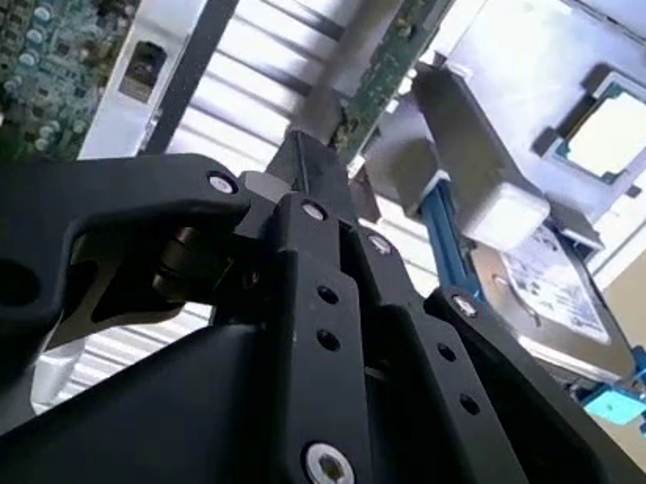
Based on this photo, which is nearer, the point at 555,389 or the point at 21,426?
the point at 21,426

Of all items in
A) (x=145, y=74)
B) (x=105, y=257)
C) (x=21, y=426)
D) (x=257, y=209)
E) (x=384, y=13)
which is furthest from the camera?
(x=384, y=13)

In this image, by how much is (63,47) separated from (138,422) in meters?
0.312

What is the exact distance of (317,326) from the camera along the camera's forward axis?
8.3cm

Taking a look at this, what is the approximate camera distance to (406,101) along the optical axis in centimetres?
37.2

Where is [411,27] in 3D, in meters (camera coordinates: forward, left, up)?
(0.292, -0.042, 0.103)

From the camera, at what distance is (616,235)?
44.7 cm

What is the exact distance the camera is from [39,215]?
7.9cm

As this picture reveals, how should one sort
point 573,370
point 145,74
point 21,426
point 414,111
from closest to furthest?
1. point 21,426
2. point 145,74
3. point 573,370
4. point 414,111

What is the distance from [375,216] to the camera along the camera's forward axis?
282 millimetres

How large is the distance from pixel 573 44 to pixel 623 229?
152 millimetres

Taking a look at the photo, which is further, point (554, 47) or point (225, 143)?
point (225, 143)

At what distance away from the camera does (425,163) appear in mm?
372

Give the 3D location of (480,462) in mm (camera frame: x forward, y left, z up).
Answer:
(77, -18, -26)

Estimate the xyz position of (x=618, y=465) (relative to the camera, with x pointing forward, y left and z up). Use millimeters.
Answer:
(96, -43, -32)

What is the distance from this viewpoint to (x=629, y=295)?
163.1cm

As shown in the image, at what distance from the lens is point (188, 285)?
0.108m

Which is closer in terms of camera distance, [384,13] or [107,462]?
[107,462]

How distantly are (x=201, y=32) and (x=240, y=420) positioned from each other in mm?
289

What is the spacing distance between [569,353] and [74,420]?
0.908ft

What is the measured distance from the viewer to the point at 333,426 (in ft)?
0.228

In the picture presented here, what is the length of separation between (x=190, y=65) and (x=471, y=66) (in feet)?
0.531

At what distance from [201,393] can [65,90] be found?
31.5cm
